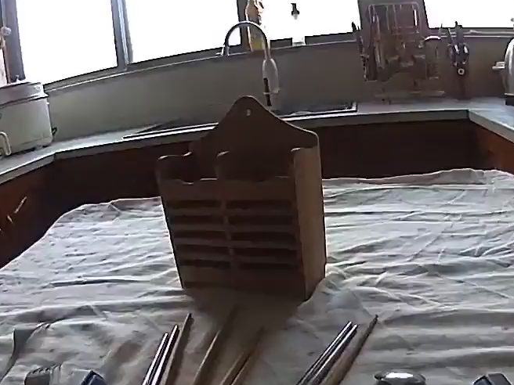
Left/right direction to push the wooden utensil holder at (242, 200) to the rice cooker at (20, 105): left.
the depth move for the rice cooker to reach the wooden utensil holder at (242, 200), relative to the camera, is closer
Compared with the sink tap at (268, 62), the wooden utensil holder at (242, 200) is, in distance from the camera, closer.
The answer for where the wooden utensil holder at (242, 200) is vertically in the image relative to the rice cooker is down.
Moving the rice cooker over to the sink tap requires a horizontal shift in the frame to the right.
